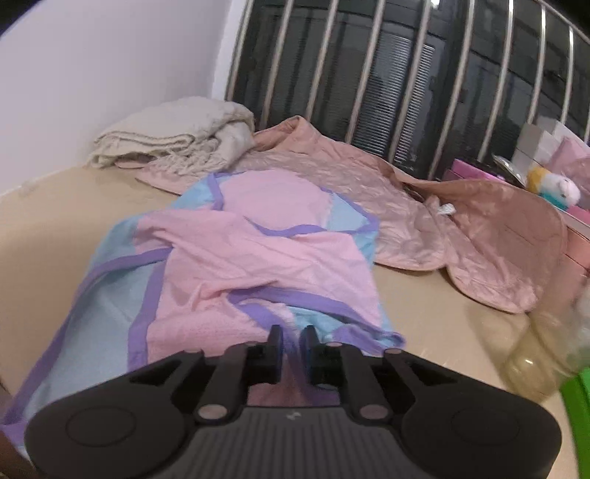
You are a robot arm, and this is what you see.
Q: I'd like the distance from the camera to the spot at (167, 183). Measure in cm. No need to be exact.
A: 37
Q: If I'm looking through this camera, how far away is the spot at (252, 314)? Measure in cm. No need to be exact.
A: 17
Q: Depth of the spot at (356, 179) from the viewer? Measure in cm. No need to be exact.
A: 61
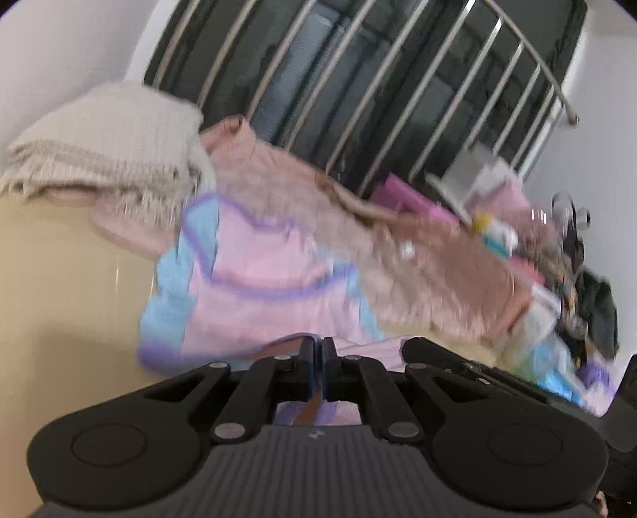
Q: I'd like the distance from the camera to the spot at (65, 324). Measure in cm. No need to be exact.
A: 17
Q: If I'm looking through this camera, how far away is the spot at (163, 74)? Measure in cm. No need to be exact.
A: 55
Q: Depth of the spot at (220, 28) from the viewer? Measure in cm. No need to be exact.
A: 55
